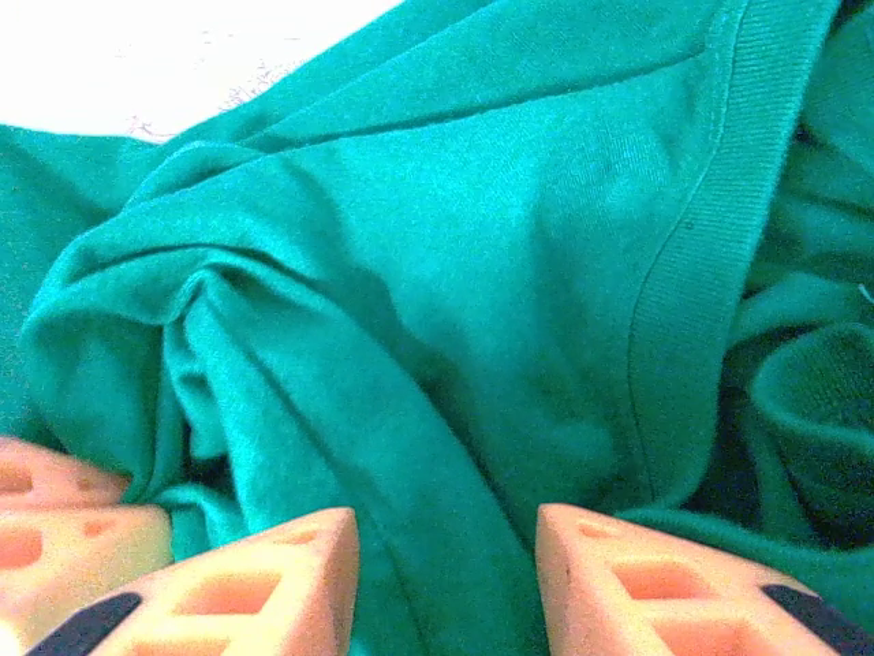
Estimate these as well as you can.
sideways offset of the ribbed hem from fingertips ... right 2 inches
the green t-shirt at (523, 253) side relative to gripper (left/right) ... right
depth to the green t-shirt ... 4 inches
